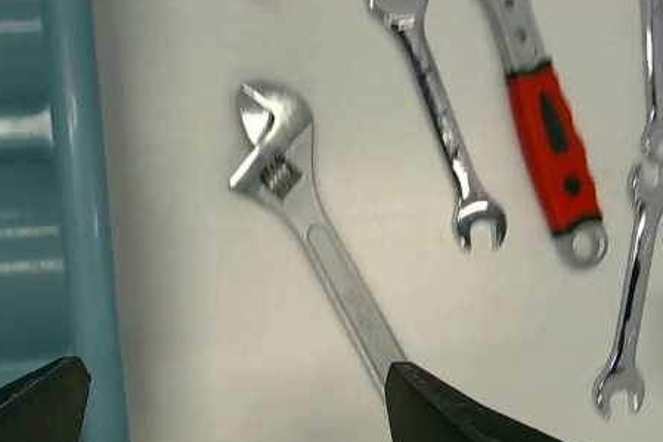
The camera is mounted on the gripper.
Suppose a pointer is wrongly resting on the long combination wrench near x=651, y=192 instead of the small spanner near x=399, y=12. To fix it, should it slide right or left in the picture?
Left.

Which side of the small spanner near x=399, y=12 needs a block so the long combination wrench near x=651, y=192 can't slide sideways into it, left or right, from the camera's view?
Right.

